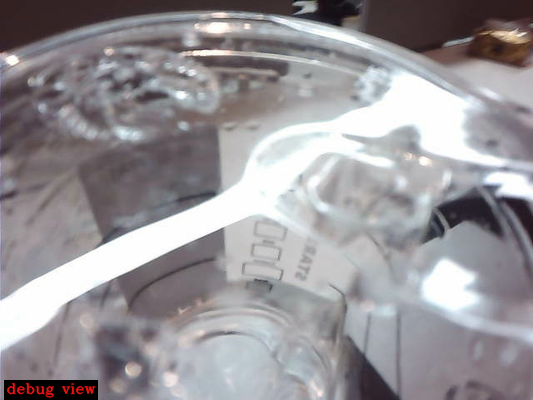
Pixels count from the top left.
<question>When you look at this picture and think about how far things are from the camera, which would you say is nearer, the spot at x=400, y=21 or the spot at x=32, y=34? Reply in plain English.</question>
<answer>The spot at x=32, y=34 is the nearer one.</answer>
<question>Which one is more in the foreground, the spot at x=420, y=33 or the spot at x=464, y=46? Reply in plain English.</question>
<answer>The spot at x=420, y=33 is closest.</answer>
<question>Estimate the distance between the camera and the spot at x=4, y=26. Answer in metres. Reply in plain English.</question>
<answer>The depth is 0.424 m.</answer>
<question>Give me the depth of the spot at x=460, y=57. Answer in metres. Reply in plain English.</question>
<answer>Looks like 0.970 m.</answer>
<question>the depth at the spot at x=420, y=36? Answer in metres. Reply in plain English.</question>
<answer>Somewhere near 0.924 m.</answer>
